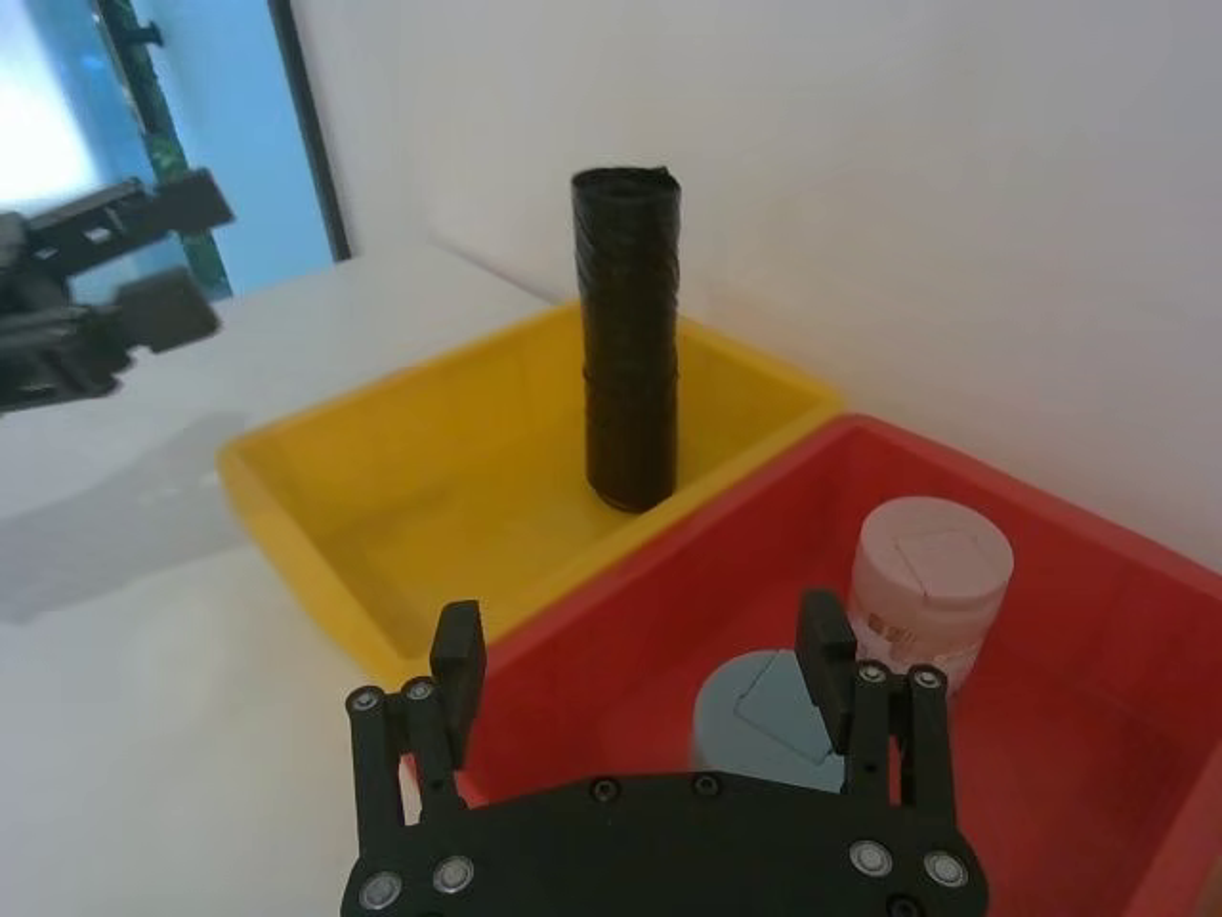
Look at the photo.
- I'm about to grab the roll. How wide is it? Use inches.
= 1.6
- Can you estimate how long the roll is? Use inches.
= 6.4
